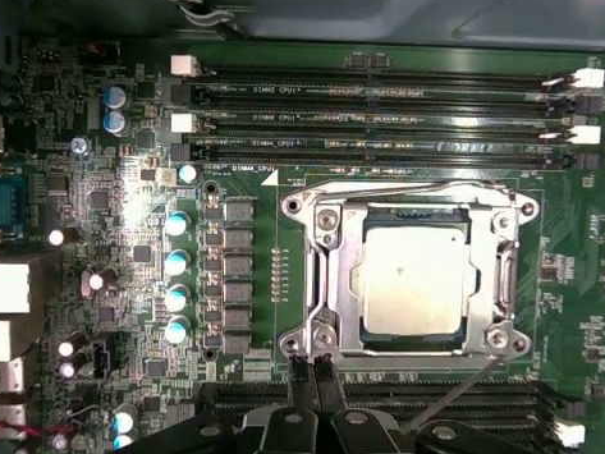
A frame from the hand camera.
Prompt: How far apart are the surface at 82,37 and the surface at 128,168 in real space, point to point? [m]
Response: It comes to 0.050 m.

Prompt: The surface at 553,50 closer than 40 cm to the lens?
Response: yes

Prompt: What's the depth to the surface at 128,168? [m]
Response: That's 0.196 m.

